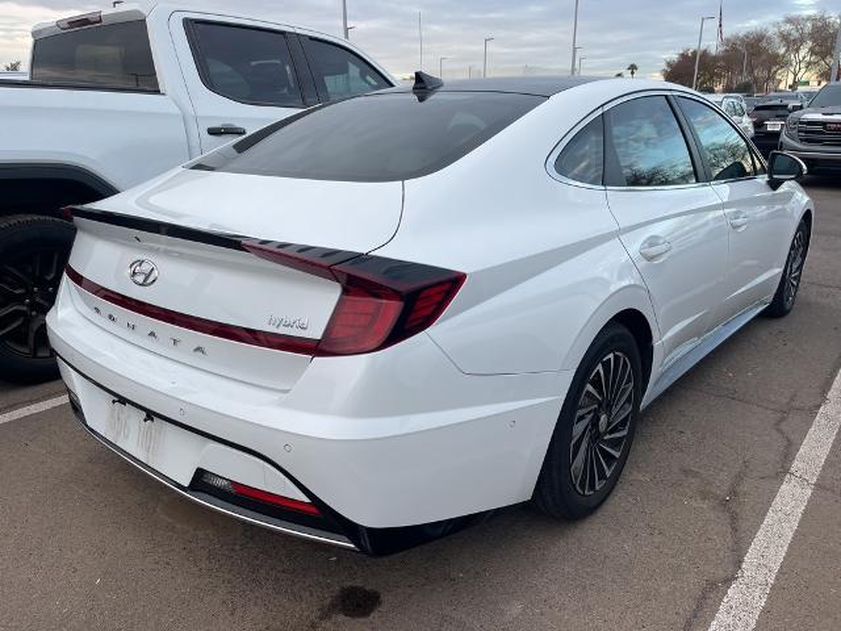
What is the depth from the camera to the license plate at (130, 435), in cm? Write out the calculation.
Edges: (106, 417), (160, 445)
Real size across the view ≈ 19.5 cm
Size in the image = √((160 − 106)² + (445 − 417)²) = 61 px
Focal length ≈ 700 px
Distance = focal length × real size ÷ size in the image = 700 × 19.5 ÷ 61 = 223.8 cm
